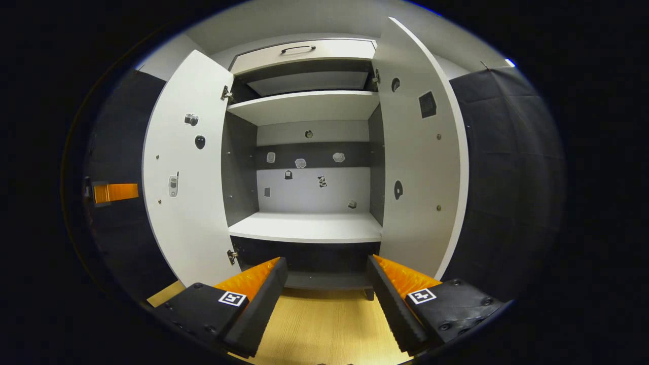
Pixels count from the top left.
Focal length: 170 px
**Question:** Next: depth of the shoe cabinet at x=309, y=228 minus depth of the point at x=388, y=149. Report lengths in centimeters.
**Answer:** 14.2

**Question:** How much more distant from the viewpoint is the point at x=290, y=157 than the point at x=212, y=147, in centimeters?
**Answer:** 30.2

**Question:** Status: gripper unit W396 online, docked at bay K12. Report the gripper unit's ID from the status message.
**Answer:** W396

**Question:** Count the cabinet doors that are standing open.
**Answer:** Two doors

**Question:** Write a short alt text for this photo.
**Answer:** A fisheye view of an open white and dark grey cabinet with a two-fingered gripper in front of it.

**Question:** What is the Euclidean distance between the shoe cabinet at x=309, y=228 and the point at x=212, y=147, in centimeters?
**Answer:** 40.5

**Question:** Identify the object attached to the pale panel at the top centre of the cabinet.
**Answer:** It is a drawer handle.

